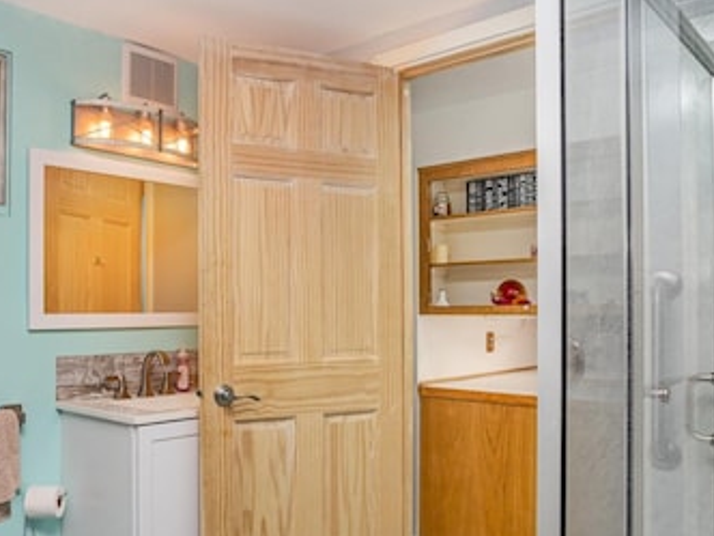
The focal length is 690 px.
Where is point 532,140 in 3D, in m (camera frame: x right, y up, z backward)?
(0.82, 0.60, -3.58)

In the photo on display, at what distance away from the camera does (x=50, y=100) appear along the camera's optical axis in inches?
93.2

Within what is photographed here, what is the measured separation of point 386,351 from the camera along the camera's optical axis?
103 inches

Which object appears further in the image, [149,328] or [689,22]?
[149,328]

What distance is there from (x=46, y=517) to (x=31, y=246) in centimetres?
95

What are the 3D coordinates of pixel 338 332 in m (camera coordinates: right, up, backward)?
(-0.08, -0.23, -2.49)

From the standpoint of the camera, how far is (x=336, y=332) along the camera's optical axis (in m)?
2.48

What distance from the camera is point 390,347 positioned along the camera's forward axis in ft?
8.60

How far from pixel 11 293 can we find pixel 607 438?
1865 mm

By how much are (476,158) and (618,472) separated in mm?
2572

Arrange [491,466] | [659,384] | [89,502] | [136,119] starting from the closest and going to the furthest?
[659,384]
[89,502]
[136,119]
[491,466]

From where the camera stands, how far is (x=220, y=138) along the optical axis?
228 centimetres

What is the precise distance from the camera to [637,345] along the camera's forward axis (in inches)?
55.4

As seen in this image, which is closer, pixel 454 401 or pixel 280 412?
pixel 280 412

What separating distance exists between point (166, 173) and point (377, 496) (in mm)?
1495

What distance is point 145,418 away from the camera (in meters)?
2.07

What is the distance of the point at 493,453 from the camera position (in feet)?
10.7

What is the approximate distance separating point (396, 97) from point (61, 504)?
1.90m

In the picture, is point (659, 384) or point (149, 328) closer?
point (659, 384)

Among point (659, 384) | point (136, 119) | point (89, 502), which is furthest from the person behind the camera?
point (136, 119)

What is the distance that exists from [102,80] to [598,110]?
1884mm

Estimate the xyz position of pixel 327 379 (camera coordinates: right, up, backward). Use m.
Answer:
(-0.11, -0.40, -2.44)

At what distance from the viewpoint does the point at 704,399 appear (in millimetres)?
1868
